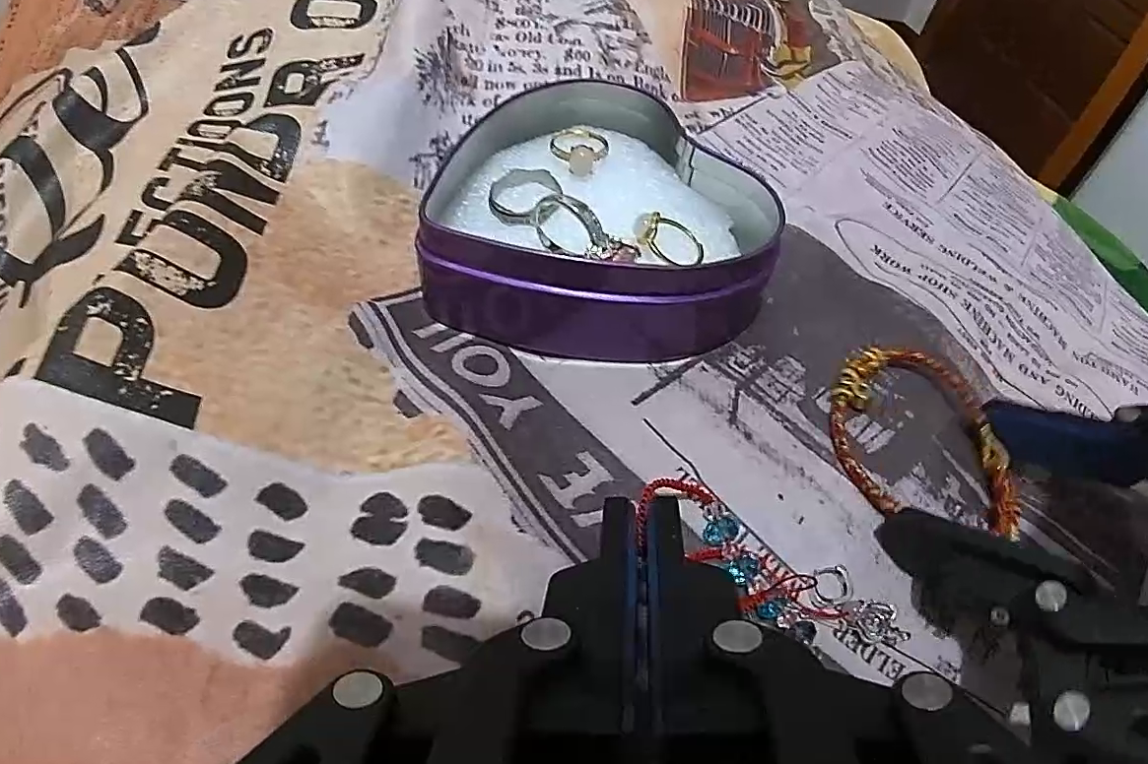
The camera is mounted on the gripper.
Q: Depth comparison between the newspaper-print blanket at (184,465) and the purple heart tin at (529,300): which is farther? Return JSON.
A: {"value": "purple heart tin"}
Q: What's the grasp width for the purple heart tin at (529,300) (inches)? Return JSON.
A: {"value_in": 3.7}
